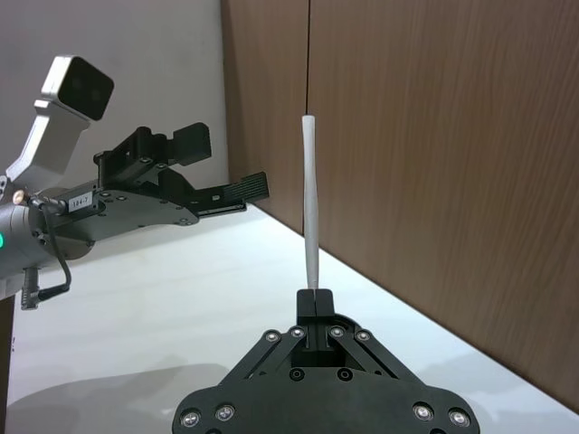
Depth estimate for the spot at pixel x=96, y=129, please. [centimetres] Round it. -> It's roughly 82 centimetres from the lens.
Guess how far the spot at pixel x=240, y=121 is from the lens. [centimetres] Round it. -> 90 centimetres.
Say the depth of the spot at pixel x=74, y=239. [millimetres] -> Close to 260 millimetres.
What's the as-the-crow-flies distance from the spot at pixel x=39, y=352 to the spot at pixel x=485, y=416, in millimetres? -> Somewhere around 539 millimetres.
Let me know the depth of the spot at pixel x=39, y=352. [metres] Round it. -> The spot at pixel x=39, y=352 sits about 0.46 metres away.
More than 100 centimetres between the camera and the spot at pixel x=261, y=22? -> no
